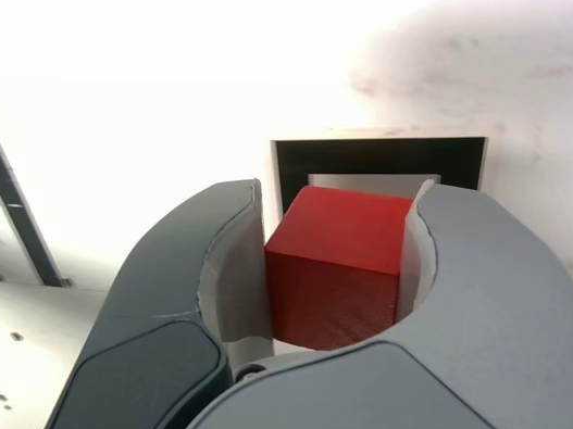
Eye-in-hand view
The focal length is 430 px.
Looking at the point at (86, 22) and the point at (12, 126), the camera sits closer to the point at (86, 22).
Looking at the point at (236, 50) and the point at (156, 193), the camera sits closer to the point at (236, 50).
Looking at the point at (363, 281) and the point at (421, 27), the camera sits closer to the point at (363, 281).
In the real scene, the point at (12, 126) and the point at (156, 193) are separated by 9.3 centimetres, point to point.
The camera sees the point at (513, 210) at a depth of 20.6 centimetres.
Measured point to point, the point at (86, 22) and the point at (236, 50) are 7.6 centimetres apart.
